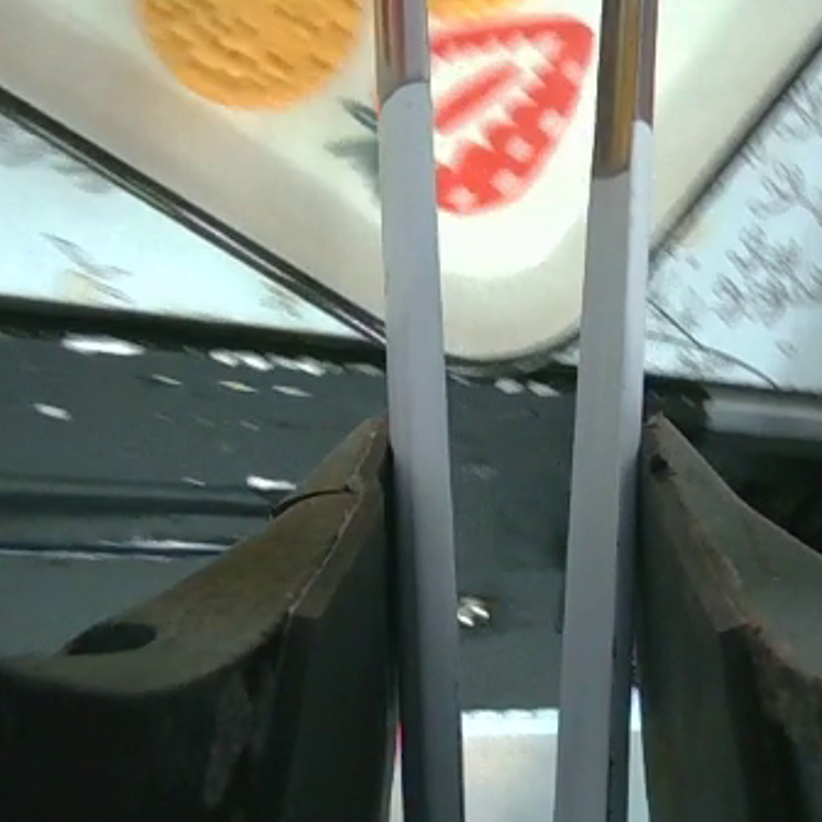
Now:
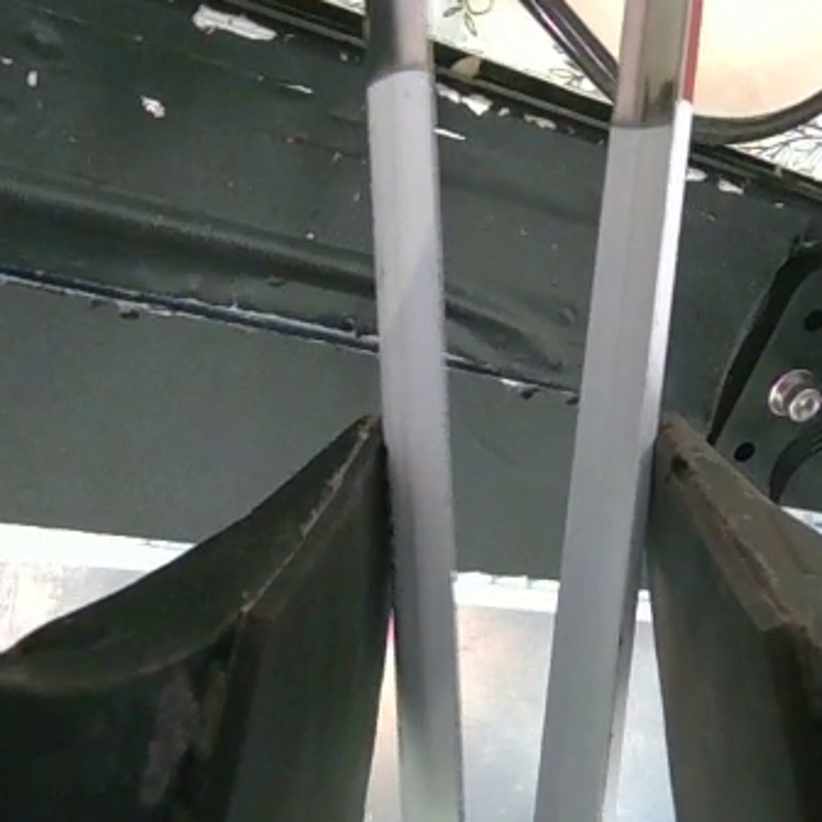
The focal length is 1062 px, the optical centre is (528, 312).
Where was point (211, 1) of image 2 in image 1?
[84, 332]
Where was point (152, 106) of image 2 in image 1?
[54, 411]
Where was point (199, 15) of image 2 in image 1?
[77, 344]
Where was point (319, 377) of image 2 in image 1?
hidden
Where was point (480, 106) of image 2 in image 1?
[319, 370]
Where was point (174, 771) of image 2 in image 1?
on the gripper
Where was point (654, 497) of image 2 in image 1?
on the gripper
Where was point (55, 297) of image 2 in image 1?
out of view
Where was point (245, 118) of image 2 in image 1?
[125, 408]
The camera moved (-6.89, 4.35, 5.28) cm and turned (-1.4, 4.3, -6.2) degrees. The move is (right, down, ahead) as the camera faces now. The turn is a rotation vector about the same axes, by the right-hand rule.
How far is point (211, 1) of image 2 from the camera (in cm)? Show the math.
In image 1: (84, 332)
Lens distortion: small
Corrected for the turn = (84, 332) rotated by (1.4, -4.3, 6.2) degrees = (-11, 252)
Parallax in y = 252 - 1 = 251 px
Pixels from centre = 252 - 312 = -60 px
Depth = (focal length * move down - pixels from centre * move ahead) / parallax = (1062 * 4.35 - (-60) * 5.28) / 251 = (4619.7 - (-316.8)) / 251 = 4936.5 / 251 = 19.7 cm
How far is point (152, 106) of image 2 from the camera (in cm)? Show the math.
In image 1: (54, 411)
Lens distortion: small
Corrected for the turn = (54, 411) rotated by (1.4, -4.3, 6.2) degrees = (-51, 330)
Parallax in y = 330 - 106 = 224 px
Pixels from centre = 330 - 312 = 18 px
Depth = (focal length * move down - pixels from centre * move ahead) / parallax = (1062 * 4.35 - 18 * 5.28) / 224 = (4619.7 - 95.04) / 224 = 4524.66 / 224 = 20.2 cm
